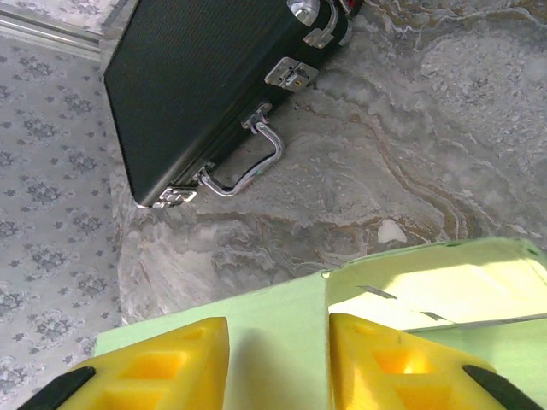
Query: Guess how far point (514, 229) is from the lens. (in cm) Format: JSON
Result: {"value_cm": 18.9}
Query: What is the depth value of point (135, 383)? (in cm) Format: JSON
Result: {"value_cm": 6.0}
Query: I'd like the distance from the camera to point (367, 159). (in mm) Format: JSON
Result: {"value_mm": 252}
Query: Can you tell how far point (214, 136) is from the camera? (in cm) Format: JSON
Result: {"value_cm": 30.5}
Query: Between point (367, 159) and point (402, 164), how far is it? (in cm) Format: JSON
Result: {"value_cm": 2.7}
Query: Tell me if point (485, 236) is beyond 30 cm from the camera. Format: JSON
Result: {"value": false}
